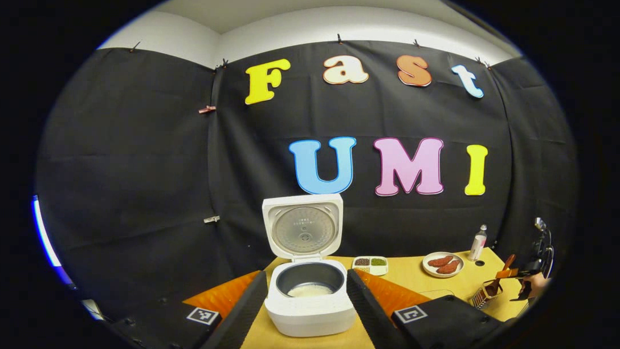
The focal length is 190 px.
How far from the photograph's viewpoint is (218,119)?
96.8 centimetres

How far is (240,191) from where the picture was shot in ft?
3.191

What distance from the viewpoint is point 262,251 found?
0.986 m

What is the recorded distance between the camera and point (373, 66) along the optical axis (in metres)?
0.754

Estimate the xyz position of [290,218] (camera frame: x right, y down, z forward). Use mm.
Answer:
(-58, 145, 519)

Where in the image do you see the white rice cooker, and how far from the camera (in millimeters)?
[309, 313], 264 millimeters

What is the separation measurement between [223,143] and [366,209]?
2.897ft

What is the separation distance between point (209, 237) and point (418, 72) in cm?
155.3

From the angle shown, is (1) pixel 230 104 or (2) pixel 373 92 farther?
(1) pixel 230 104

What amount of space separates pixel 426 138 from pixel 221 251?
132.2 centimetres

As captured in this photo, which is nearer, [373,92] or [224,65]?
[373,92]

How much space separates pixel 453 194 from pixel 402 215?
1.025 feet

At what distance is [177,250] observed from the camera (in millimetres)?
653

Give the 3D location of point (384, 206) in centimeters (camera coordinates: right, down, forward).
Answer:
(35.5, 16.7, 80.1)

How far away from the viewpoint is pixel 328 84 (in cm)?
82.7

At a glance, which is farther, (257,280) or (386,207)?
(386,207)

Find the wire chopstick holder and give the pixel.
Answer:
(485, 292)

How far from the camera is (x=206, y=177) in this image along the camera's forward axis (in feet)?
3.014

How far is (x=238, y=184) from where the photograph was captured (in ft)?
3.194
